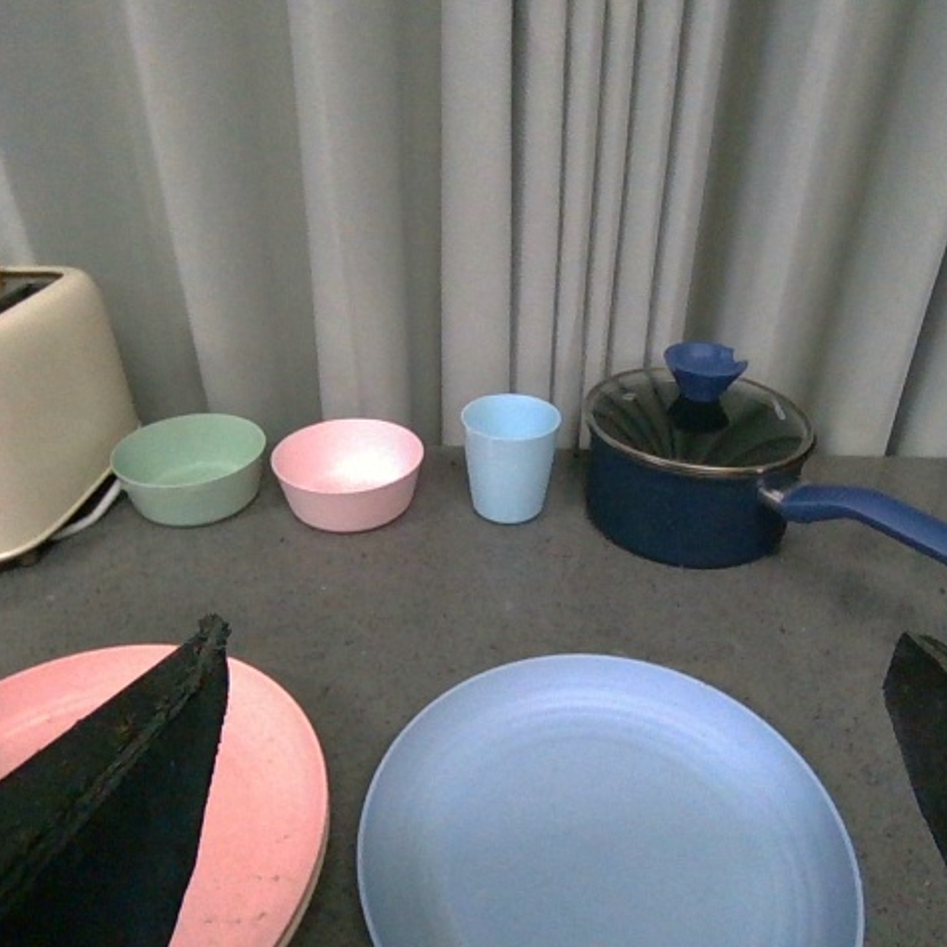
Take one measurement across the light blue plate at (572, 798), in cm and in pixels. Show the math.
Physical span ~ 22.0 cm
Opposite edges: (366, 801), (830, 801)
Span in pixels = 830 - 366 = 464 px
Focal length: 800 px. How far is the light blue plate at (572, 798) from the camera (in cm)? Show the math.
Depth = focal length * physical span / span in pixels = 800 * 22.0 / 464 = 37.9 cm
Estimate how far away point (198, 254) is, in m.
0.636
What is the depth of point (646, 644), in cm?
50.3
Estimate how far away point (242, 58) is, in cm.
59.2
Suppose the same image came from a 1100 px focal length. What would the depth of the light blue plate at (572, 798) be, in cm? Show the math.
Depth = focal length * physical span / span in pixels = 1100 * 22.0 / 464 = 52.2 cm
